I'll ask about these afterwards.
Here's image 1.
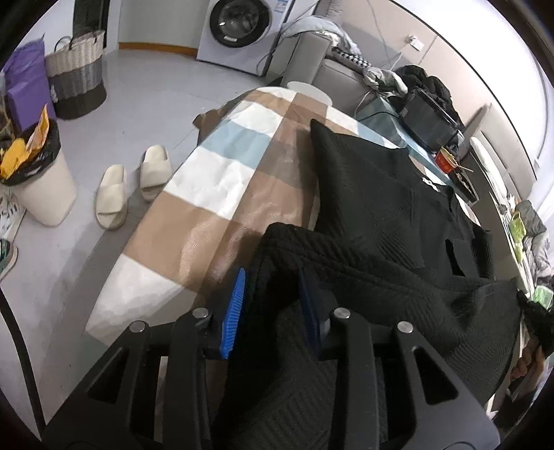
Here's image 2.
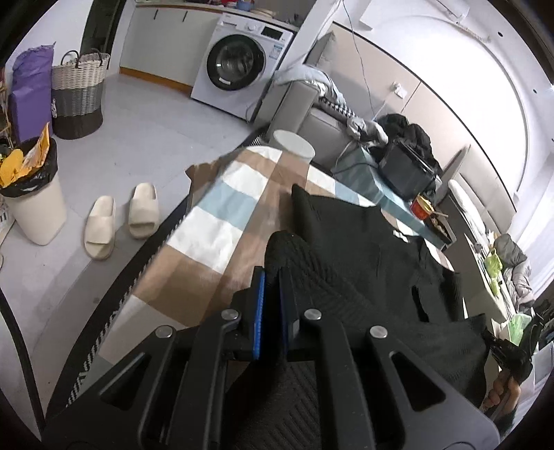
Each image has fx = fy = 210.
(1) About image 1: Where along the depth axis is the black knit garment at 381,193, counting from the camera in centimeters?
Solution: 26 cm from the camera.
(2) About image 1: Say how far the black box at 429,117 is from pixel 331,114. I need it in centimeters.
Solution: About 83 cm, straight-line.
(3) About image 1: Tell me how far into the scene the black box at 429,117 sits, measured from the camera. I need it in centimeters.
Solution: Depth: 76 cm.
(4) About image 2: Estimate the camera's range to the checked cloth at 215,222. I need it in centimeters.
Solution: 27 cm from the camera.
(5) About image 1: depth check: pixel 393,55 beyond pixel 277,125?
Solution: yes
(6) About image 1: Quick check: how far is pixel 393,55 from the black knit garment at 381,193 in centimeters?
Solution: Straight line: 246 cm.
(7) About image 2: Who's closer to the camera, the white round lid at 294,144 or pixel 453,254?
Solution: Pixel 453,254.
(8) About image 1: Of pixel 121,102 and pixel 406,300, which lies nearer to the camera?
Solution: Closer: pixel 406,300
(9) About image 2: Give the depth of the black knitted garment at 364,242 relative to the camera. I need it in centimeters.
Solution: 37 cm or so.
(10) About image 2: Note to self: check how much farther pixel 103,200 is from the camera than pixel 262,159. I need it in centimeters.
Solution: By about 31 cm.
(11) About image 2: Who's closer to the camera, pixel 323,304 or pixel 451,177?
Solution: Pixel 323,304 is the nearer one.
